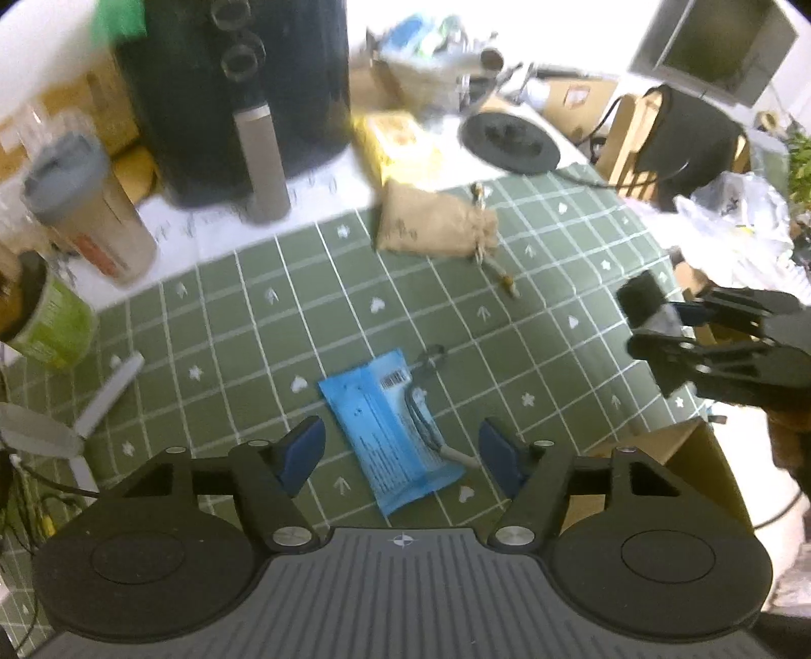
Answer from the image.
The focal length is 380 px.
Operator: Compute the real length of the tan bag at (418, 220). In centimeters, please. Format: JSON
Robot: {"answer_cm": 12.9}
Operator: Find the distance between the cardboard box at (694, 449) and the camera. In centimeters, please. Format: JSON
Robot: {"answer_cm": 19.1}
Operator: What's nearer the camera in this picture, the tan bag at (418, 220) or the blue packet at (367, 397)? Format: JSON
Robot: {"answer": "blue packet"}
